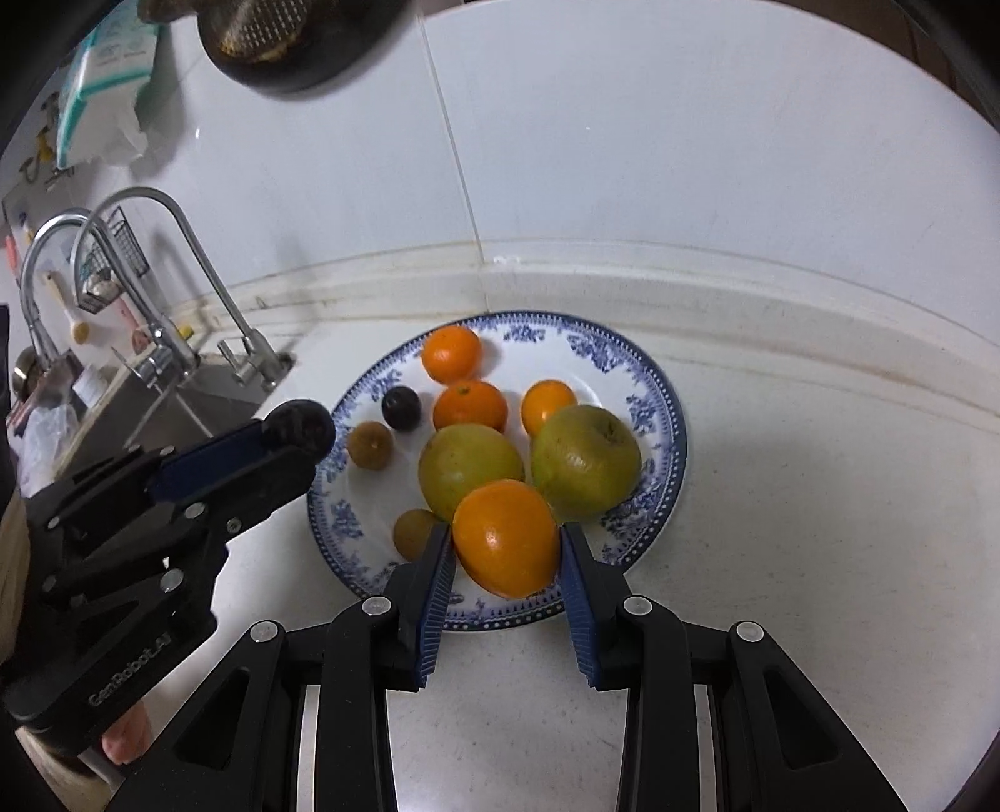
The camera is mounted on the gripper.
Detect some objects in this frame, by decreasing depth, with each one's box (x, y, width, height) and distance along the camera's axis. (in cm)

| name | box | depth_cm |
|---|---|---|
| metal faucet | [71, 186, 221, 202] | 32.2 |
| dark purple fruit | [381, 385, 41, 47] | 22.8 |
| small brown fruit | [346, 421, 47, 49] | 21.0 |
| blue and white plate | [308, 311, 379, 320] | 19.8 |
| small brown fruit | [392, 509, 47, 53] | 16.6 |
| green pear | [418, 423, 107, 100] | 15.7 |
| green pear | [531, 405, 111, 116] | 15.0 |

